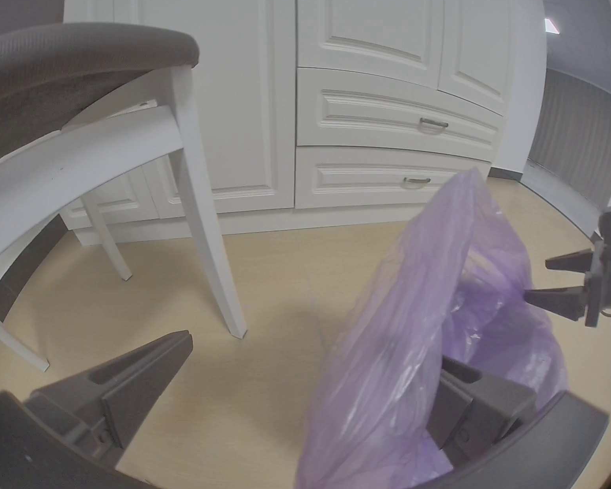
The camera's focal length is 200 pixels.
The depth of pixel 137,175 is 410 mm.
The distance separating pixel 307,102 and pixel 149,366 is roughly 511 mm.
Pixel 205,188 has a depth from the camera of 183 mm.
